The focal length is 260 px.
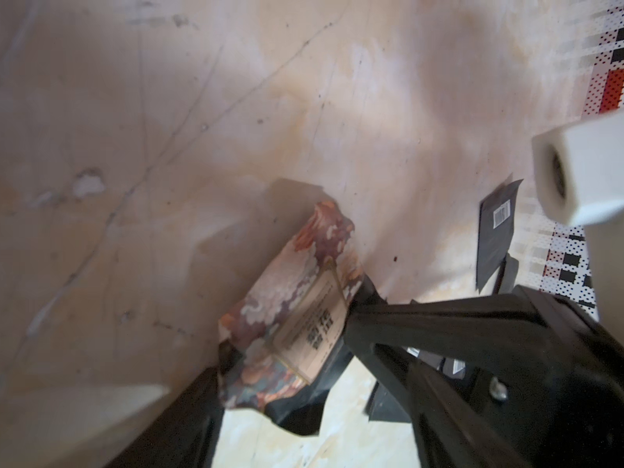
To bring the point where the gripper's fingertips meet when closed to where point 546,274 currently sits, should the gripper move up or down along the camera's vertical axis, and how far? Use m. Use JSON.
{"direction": "down", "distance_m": 0.027}

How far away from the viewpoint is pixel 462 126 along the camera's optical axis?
0.588 feet

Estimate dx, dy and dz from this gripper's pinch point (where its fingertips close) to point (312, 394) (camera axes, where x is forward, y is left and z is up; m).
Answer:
(0.028, 0.001, -0.021)

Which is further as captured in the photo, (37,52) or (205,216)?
(205,216)

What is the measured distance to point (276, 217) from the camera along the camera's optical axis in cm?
10.2

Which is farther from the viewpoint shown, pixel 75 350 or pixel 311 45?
pixel 311 45

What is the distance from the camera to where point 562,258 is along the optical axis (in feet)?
1.64

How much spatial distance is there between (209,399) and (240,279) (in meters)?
0.04

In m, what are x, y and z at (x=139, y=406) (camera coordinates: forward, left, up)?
(0.084, 0.055, -0.051)

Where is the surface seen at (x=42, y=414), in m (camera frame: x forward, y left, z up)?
(0.070, 0.070, -0.044)

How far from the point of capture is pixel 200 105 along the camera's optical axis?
0.08m

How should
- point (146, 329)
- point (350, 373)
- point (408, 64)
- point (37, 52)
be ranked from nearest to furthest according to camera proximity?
point (37, 52)
point (146, 329)
point (408, 64)
point (350, 373)

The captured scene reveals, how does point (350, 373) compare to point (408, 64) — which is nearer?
point (408, 64)

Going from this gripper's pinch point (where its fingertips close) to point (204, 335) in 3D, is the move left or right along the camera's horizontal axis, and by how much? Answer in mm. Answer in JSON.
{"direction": "left", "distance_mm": 39}

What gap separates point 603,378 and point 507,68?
221 millimetres

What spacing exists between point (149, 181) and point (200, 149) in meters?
0.02

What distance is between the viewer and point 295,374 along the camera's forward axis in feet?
0.36

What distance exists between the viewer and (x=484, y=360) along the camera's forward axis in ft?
0.31

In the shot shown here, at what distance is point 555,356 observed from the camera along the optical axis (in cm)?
8.3

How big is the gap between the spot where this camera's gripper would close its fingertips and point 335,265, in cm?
4.1

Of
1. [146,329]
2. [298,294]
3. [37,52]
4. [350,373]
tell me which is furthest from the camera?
[350,373]

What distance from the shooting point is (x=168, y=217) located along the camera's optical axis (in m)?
0.08

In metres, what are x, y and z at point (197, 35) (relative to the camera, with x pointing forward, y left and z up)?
(0.074, 0.032, 0.053)

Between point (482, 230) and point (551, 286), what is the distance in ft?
1.42

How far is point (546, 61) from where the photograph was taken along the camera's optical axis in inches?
10.39

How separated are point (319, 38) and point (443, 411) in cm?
12.1

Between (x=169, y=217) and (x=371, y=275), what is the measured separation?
105 millimetres
